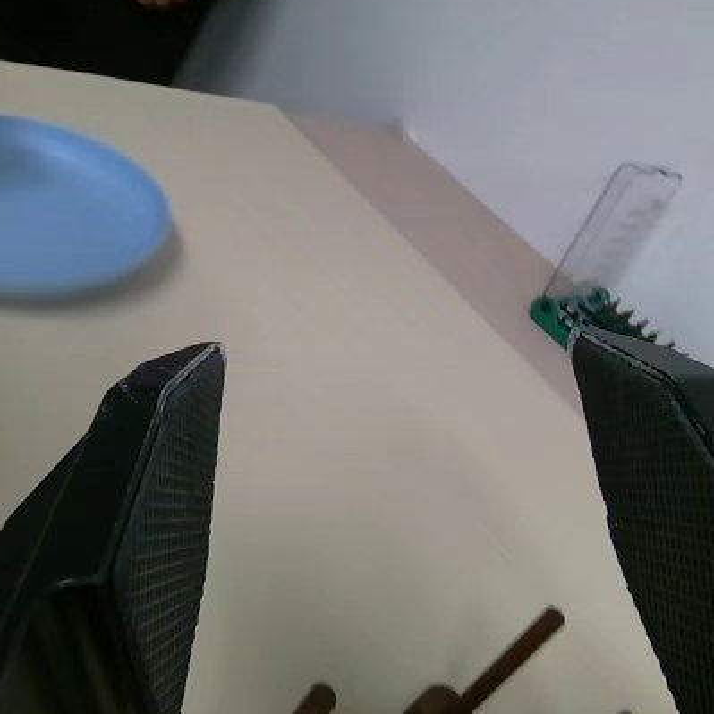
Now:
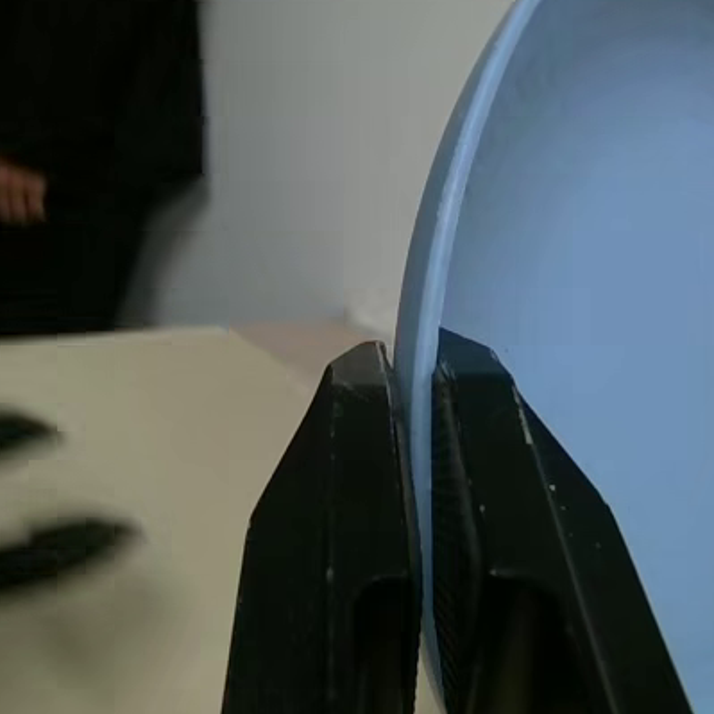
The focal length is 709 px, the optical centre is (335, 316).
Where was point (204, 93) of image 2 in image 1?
out of view
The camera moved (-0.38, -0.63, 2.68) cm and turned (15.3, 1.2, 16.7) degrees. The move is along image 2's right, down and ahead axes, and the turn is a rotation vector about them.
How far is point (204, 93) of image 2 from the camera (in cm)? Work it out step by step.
Match in image 1: out of view, so can't triangulate
Estimated depth ≈ 107.0 cm
